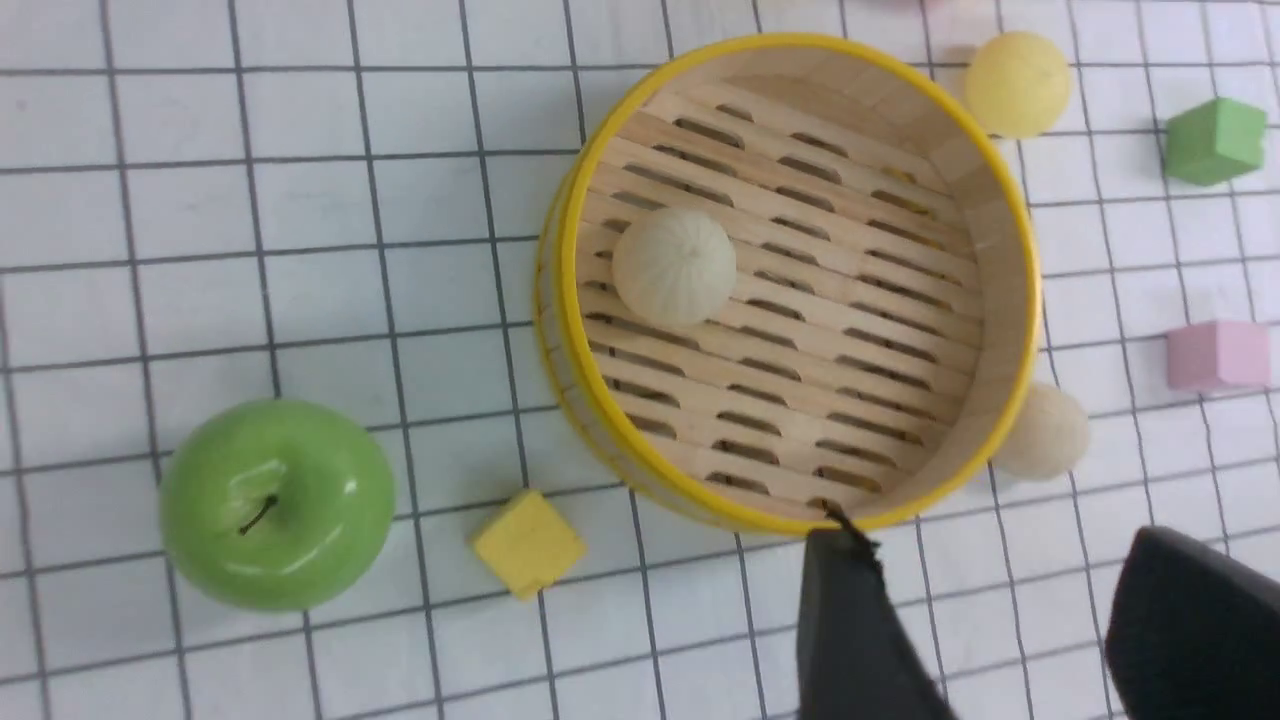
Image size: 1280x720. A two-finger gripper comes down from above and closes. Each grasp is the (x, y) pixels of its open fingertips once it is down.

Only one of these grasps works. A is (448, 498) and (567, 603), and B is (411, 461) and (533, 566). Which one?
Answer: A

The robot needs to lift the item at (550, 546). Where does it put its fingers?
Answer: [[468, 586], [569, 494]]

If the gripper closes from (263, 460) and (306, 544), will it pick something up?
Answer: No

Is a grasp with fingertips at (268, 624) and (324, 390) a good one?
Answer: Yes

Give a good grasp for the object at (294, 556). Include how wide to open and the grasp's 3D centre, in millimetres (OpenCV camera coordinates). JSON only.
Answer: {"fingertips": [[235, 392], [333, 612]], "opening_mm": 90, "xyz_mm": [-135, 49, 339]}

